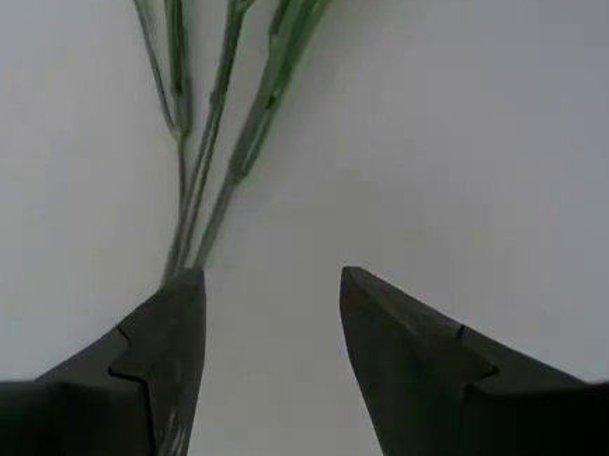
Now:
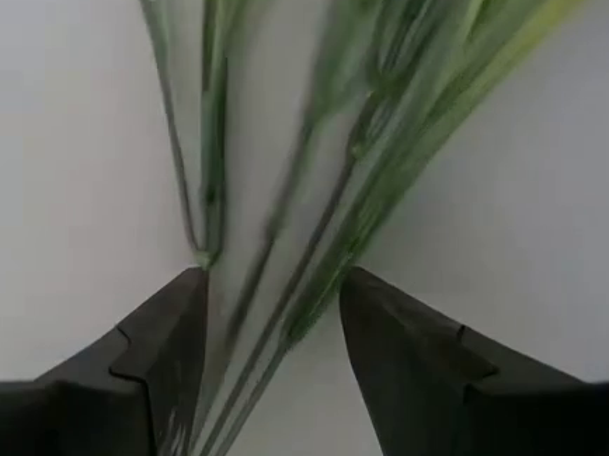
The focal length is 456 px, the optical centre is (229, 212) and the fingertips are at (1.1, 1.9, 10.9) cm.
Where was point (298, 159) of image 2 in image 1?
[233, 47]
